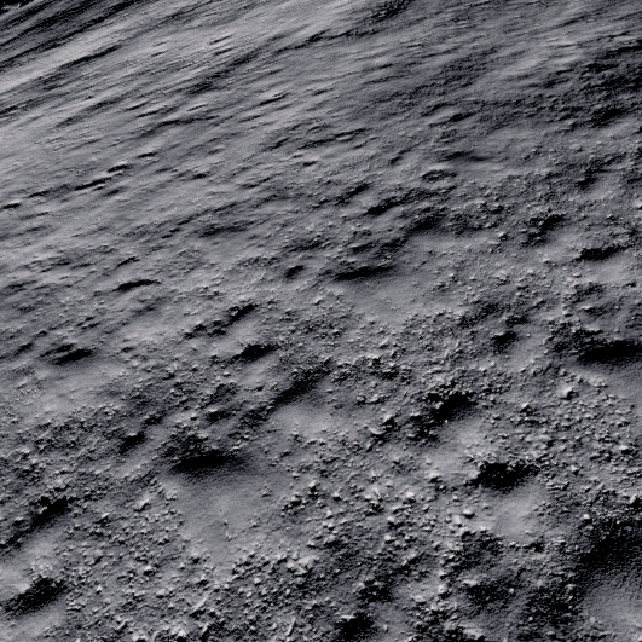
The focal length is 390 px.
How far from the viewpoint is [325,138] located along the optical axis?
11298mm

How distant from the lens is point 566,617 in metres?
3.46

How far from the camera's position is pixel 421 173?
29.0 feet

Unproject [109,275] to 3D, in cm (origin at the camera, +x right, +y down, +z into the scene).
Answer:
(-495, -105, 937)

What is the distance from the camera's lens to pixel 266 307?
7.28 meters

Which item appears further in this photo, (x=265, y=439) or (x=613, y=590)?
(x=265, y=439)

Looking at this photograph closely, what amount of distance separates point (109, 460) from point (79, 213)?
9.40 meters

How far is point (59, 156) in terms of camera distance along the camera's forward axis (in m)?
16.9

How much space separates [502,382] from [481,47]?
12678 mm

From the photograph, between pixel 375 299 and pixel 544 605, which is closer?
pixel 544 605

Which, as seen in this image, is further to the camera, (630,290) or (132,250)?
(132,250)

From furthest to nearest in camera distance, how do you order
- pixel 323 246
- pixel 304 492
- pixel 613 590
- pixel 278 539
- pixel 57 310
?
1. pixel 57 310
2. pixel 323 246
3. pixel 304 492
4. pixel 278 539
5. pixel 613 590

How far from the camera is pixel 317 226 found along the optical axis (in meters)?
8.55

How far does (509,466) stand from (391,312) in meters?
2.93

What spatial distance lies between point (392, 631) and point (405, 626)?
0.14 metres

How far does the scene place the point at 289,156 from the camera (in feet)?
36.5

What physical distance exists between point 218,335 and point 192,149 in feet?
30.0

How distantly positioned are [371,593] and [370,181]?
8.05 metres

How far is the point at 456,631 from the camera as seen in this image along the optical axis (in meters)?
3.60

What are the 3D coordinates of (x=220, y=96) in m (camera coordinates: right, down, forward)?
(-4.11, -9.27, 16.62)

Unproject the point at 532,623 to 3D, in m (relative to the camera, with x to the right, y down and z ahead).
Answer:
(2.03, 2.89, 3.50)

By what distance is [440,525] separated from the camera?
13.8 feet

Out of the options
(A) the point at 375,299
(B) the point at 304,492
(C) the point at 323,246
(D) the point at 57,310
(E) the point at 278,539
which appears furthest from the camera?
(D) the point at 57,310
